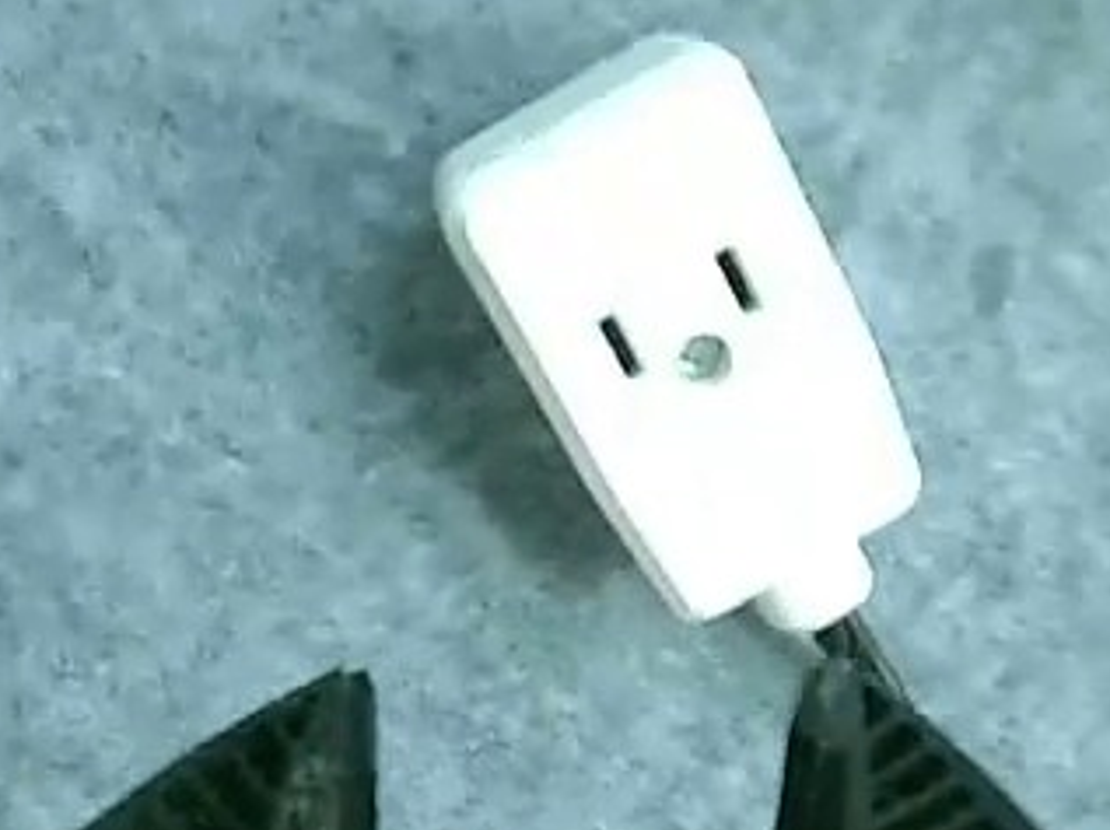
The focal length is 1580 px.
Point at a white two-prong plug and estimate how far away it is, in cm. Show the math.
Location: (632, 232)
Endpoints: (559, 426), (843, 275)
Apparent size = √((843 − 559)² + (426 − 275)²) = 322 px
True size ≈ 2.9 cm
Distance = focal length × true size ÷ apparent size = 1580 × 2.9 ÷ 322 = 14.2 cm
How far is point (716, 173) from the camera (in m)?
0.14
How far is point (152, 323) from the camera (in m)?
0.16
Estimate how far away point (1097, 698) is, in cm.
17.7
